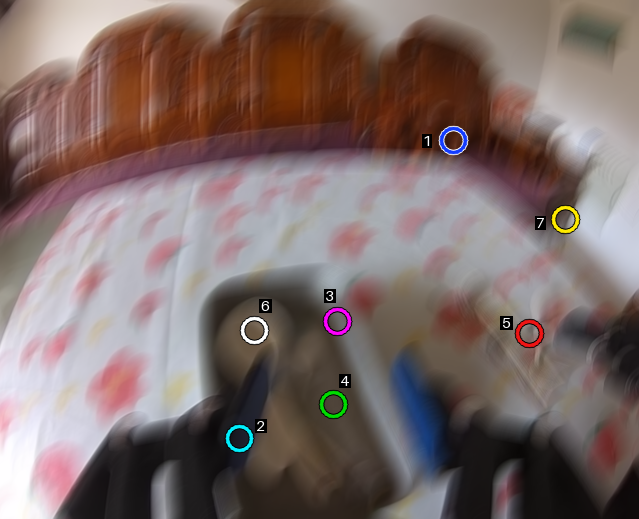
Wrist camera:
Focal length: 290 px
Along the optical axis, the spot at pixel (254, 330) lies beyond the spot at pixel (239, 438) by 168 mm.
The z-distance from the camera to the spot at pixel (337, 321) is 274 mm.
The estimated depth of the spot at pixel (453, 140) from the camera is 896 mm.
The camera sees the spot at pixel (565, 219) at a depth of 1287 mm.
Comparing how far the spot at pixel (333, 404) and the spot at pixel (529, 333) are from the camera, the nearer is the spot at pixel (333, 404).
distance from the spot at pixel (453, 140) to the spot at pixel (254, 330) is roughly 987 mm
